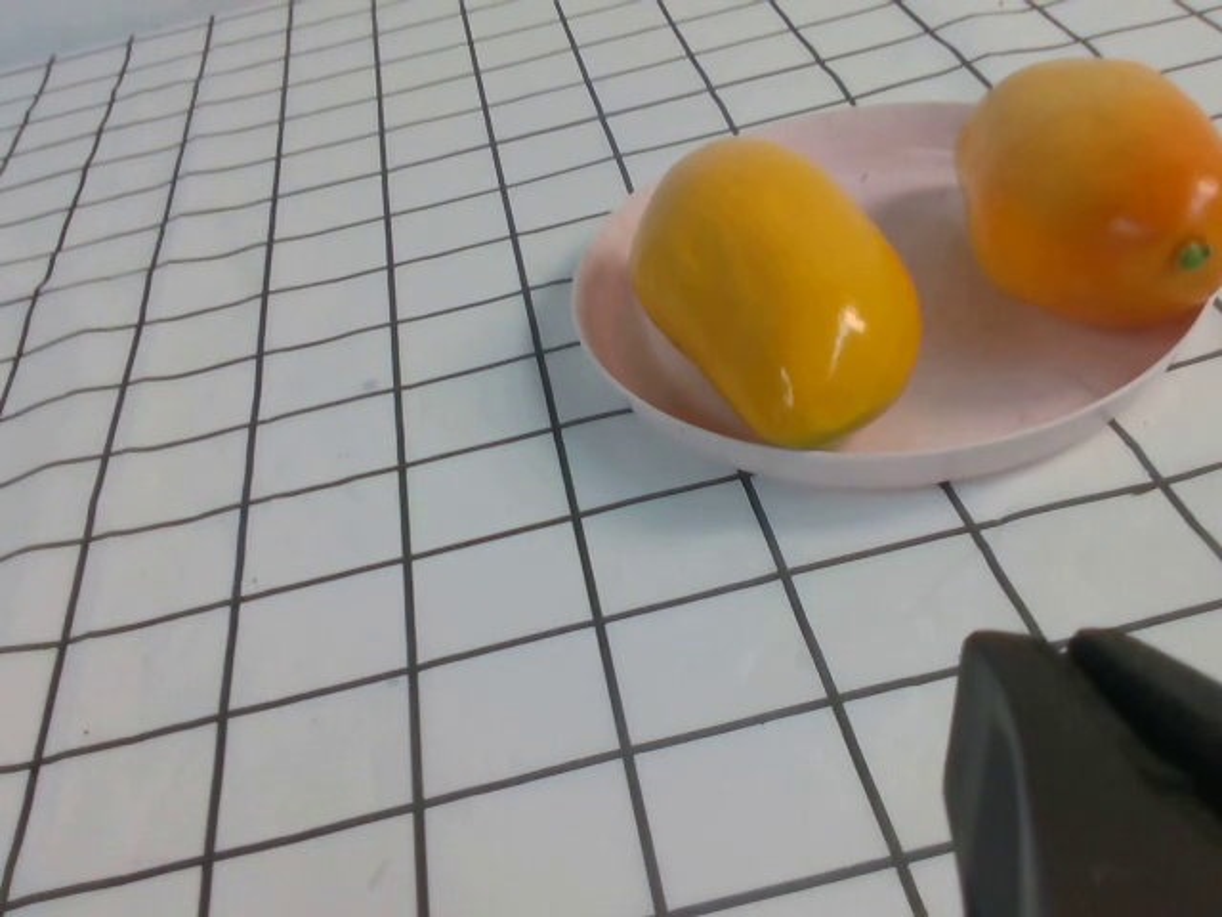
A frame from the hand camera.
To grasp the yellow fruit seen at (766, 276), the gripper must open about 6.1cm.
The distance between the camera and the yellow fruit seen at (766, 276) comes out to 29.0cm.
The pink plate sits 31.7cm from the camera.
